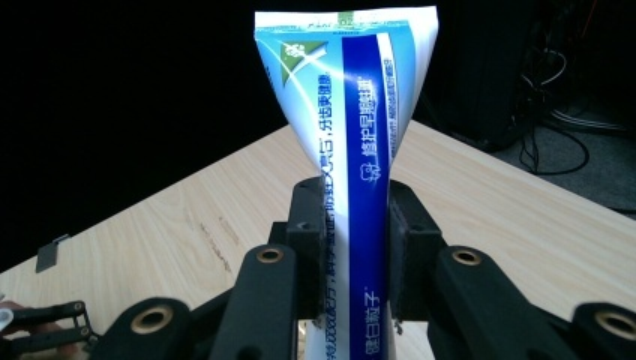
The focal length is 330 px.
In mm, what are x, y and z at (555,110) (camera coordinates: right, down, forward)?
(1054, -308, 1431)

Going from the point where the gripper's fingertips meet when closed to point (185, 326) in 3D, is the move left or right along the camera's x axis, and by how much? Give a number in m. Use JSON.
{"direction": "left", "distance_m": 0.031}

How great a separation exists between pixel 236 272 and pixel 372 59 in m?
0.31

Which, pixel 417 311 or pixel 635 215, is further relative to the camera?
pixel 635 215

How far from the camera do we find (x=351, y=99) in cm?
8.5

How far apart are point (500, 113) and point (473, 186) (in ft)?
3.42

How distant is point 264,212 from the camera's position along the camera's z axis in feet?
1.33

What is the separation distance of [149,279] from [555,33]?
1.60 meters

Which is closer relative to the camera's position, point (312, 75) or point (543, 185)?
point (312, 75)

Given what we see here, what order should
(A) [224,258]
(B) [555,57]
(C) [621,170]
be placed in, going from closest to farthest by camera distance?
(A) [224,258] → (C) [621,170] → (B) [555,57]

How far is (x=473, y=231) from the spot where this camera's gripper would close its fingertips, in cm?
27.3

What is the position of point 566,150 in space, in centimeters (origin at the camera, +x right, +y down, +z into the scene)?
(101.5, -11.8, 132.0)

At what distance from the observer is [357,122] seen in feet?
0.28

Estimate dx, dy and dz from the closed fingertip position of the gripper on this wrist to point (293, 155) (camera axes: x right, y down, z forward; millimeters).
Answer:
(-45, -43, 374)

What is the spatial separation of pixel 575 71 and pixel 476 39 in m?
0.56

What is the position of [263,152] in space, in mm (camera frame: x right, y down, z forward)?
(-84, -43, 506)

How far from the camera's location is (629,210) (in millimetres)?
1085

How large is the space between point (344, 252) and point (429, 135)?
1.365 feet

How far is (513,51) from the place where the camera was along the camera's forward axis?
109.9 cm

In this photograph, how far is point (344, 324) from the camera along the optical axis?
8.7cm

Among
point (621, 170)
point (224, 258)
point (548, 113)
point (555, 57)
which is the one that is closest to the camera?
point (224, 258)

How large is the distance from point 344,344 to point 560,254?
30.6 cm

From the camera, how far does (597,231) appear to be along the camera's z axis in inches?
12.22

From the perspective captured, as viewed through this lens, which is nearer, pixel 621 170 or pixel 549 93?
pixel 621 170

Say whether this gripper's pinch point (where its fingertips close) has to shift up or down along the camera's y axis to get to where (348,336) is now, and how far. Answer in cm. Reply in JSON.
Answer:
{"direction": "down", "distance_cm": 3.5}

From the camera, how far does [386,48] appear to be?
0.282 ft

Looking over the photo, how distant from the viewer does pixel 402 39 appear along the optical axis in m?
0.09
